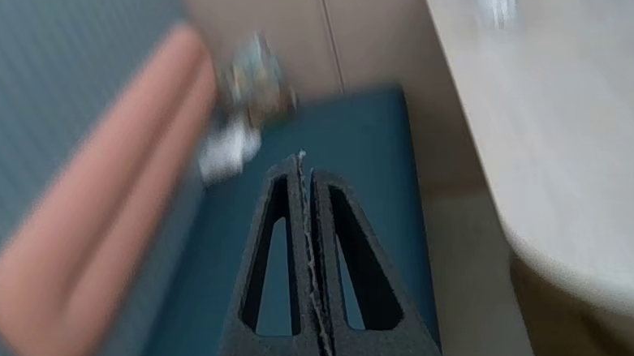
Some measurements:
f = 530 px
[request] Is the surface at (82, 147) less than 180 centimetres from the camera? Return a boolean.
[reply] true
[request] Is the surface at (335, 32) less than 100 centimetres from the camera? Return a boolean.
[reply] false
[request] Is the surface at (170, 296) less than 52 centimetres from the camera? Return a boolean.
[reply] false
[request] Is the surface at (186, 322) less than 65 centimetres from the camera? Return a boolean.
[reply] false
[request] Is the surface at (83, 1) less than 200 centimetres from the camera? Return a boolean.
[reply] true
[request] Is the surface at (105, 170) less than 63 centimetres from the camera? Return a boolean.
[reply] false
